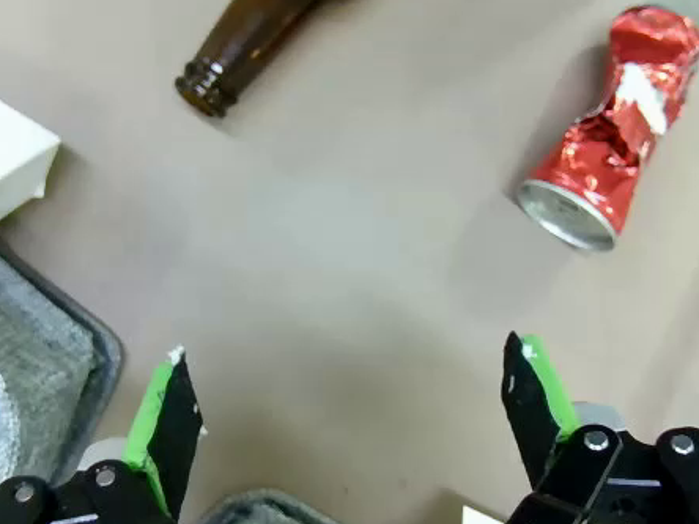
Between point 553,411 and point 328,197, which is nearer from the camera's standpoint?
point 553,411

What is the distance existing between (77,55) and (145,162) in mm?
65

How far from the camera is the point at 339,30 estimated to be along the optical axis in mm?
260

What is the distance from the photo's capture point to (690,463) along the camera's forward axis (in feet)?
0.288

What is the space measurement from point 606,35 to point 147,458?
0.307 metres

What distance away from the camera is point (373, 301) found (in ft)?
0.841

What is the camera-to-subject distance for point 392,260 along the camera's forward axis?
10.18 inches

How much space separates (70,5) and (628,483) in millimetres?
290

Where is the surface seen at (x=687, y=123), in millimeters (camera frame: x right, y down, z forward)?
(199, -78, 291)

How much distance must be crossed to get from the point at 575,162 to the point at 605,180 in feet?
0.050

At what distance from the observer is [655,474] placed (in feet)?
0.302

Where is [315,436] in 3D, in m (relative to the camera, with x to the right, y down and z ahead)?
(-0.015, 0.078, 0.250)

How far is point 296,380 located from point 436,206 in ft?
0.331

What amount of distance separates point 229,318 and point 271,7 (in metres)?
0.133

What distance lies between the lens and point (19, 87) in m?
0.234

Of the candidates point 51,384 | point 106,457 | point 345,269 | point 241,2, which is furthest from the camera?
point 345,269

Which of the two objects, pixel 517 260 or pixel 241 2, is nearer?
pixel 241 2

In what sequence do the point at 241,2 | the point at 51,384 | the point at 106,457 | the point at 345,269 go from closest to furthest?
the point at 106,457 → the point at 51,384 → the point at 241,2 → the point at 345,269

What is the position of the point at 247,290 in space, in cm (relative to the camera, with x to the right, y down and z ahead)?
(-4.4, 1.3, 24.8)

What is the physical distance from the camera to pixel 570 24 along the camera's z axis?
11.06 inches

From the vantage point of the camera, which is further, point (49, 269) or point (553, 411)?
point (49, 269)

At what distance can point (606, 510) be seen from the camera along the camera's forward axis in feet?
0.309

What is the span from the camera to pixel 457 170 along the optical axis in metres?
0.265
